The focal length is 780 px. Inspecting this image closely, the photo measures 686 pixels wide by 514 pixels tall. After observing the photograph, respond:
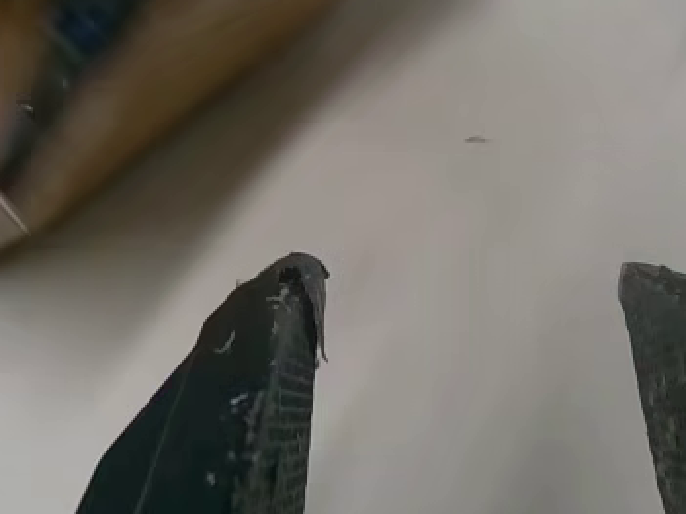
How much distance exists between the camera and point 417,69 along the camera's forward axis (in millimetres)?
256

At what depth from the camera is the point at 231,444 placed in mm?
67

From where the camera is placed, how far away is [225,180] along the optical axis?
23.9 cm

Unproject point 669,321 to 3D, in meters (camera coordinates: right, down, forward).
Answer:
(0.037, 0.007, 0.085)

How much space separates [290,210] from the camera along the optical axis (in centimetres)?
22.7

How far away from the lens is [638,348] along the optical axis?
0.317 ft

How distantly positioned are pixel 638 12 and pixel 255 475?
0.809ft

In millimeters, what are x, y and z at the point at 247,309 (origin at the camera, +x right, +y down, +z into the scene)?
(-10, 6, 84)

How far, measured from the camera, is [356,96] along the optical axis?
253mm

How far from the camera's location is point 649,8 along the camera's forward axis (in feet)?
0.855

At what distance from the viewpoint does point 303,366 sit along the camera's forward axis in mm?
89

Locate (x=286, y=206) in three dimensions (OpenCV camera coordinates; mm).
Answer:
(-16, -15, 228)

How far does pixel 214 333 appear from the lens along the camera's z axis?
3.18 inches

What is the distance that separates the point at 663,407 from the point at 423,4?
0.720 feet
